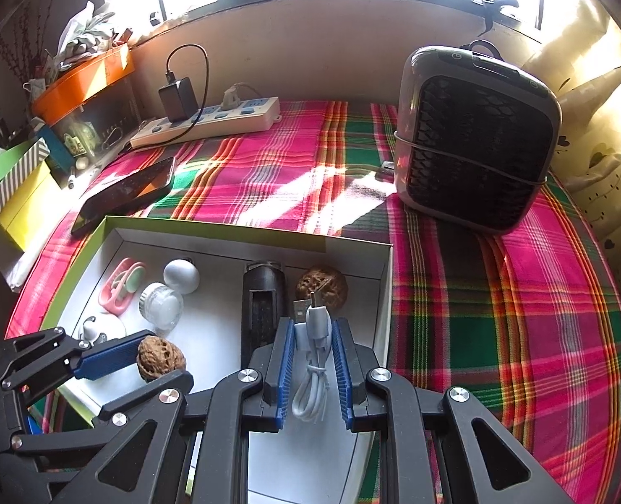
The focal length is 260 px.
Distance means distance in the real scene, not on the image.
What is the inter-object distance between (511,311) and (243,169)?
274 millimetres

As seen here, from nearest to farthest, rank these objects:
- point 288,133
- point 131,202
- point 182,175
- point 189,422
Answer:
point 189,422, point 131,202, point 182,175, point 288,133

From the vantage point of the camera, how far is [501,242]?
6.89 inches

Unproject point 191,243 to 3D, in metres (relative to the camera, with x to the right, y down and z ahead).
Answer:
(-0.089, -0.007, 0.179)

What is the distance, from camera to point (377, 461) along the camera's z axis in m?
0.097

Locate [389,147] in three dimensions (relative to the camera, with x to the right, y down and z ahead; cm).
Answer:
(9.0, -12.0, 26.9)

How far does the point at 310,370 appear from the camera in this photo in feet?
0.372

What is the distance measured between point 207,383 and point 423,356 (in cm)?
12.6

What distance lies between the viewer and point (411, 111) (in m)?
0.139

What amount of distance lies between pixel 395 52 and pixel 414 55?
26.7 centimetres

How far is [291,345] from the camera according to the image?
0.339 feet

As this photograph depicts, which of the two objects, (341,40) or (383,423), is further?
(341,40)

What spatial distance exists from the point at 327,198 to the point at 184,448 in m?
0.200

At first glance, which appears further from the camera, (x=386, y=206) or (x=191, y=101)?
(x=191, y=101)

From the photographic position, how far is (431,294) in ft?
0.504

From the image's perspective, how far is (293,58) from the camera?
1.147 ft

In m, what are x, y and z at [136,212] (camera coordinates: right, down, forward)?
(-0.189, -0.045, 0.234)

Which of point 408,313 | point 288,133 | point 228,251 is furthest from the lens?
point 288,133

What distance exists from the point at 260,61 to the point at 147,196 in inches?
12.49

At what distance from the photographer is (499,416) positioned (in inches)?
3.82

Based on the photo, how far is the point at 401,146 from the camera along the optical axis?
0.539 ft

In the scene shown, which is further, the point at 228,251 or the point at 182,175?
the point at 182,175

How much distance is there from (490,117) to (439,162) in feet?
0.163
